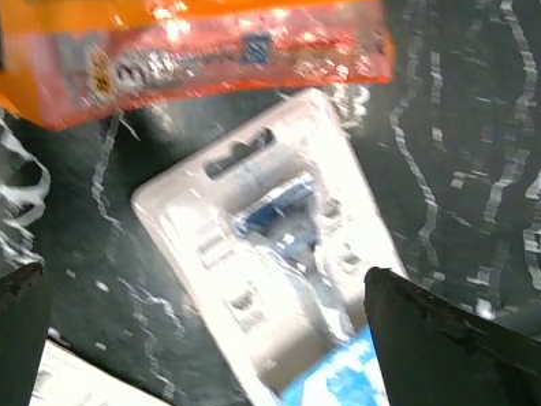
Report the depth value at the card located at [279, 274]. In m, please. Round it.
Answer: The camera is 0.26 m from the card located at [279, 274].
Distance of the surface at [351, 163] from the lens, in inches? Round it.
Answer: 10 in, roughly.
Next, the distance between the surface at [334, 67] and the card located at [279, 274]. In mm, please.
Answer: Straight line: 100 mm.
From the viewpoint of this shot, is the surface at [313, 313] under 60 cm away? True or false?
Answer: True.
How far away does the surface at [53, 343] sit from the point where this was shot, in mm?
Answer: The camera is 230 mm from the surface at [53, 343].
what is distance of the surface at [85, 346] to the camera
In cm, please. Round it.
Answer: 24 cm.
